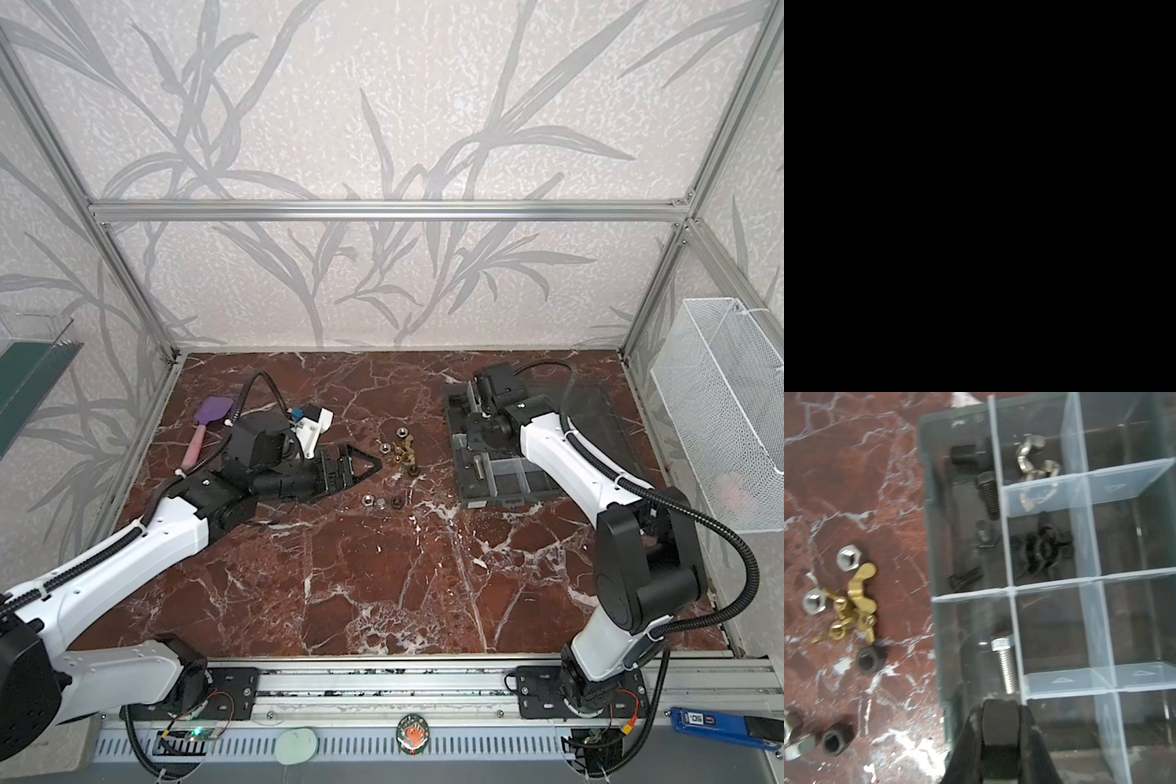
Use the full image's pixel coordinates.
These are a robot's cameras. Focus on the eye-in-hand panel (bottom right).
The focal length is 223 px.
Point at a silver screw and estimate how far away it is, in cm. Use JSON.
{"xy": [1006, 663], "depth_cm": 19.8}
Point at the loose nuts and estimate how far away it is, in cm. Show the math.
Pixel: (869, 658)
Endpoints: (859, 651), (878, 670)
Apparent size = √((878 - 859)² + (670 - 651)²) = 27 px
Actual size ≈ 2.6 cm
Distance = focal length × actual size / apparent size = 223 × 2.6 / 27 = 21.5 cm
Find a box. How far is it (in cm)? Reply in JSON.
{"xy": [934, 534], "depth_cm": 18.9}
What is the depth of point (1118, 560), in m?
0.211
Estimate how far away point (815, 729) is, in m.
0.231
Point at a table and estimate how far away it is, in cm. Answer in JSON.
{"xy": [793, 494], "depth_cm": 25.2}
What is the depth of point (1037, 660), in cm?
21.1
